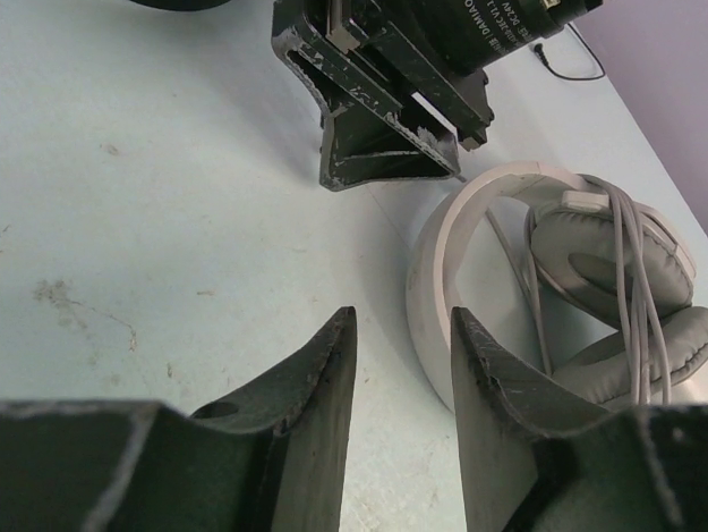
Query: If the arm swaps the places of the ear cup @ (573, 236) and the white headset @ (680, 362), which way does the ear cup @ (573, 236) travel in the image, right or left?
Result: right
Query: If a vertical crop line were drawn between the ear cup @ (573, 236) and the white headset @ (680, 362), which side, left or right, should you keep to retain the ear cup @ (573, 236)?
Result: left
